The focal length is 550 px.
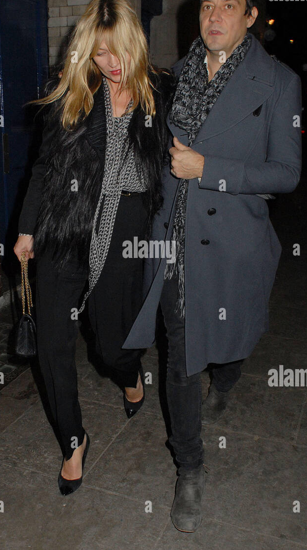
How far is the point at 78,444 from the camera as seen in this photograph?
2.80 metres

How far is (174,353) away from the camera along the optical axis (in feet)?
8.58

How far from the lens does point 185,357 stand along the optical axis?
101 inches

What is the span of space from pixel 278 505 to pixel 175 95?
2016mm

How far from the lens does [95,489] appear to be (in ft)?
9.08

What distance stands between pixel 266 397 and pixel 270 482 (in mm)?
879

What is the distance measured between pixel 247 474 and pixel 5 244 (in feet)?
11.8

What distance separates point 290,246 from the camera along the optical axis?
7.59 m

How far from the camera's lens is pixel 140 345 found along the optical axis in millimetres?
2755

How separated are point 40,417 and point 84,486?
2.36 ft

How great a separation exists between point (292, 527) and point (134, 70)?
7.18 feet

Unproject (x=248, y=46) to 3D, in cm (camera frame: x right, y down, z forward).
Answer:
(42, -102, 247)

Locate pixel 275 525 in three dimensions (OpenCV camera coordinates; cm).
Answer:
(56, 115, 255)

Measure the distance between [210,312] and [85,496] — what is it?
111 centimetres

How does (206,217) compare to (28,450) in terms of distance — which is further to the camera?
(28,450)

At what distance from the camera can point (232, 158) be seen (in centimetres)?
241

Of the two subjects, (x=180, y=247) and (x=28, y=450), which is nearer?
(x=180, y=247)

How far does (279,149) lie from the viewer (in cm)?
239

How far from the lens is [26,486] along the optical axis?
2.79 metres

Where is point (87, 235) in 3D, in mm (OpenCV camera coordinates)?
(-304, -182, 2538)
